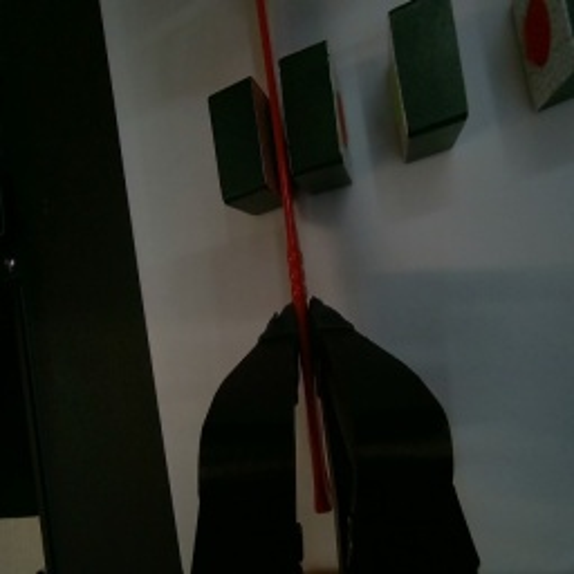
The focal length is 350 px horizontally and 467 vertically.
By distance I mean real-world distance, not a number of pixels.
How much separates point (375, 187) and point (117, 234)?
15.1 cm

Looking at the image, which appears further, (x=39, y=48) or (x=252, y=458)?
(x=39, y=48)

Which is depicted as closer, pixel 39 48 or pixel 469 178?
pixel 469 178

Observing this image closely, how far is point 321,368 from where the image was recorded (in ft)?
0.347

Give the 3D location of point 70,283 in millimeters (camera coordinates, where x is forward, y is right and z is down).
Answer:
(222, -139, -2)

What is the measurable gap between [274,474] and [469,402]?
12.5cm

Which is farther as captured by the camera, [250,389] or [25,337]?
[25,337]

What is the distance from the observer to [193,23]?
0.191 m

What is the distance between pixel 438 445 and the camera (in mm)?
72

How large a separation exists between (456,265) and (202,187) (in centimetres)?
13.3

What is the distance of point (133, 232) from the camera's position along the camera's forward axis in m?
0.207

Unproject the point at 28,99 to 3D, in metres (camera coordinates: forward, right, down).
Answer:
(0.225, -0.169, -0.091)

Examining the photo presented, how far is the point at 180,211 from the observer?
0.648ft

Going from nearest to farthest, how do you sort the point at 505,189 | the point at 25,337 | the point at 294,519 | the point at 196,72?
the point at 294,519, the point at 505,189, the point at 196,72, the point at 25,337

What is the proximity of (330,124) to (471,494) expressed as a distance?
14.0 cm

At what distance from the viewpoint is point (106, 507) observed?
22.1cm

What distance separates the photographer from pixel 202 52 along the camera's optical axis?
19.0 cm

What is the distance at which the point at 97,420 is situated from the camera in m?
0.220

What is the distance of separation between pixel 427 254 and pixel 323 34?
9.5 cm

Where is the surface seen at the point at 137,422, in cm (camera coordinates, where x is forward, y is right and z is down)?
(21.1, -9.2, 6.1)

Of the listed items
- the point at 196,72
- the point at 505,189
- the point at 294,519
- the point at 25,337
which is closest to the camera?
the point at 294,519

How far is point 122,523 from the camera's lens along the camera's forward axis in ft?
0.717

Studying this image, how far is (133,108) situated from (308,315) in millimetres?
151
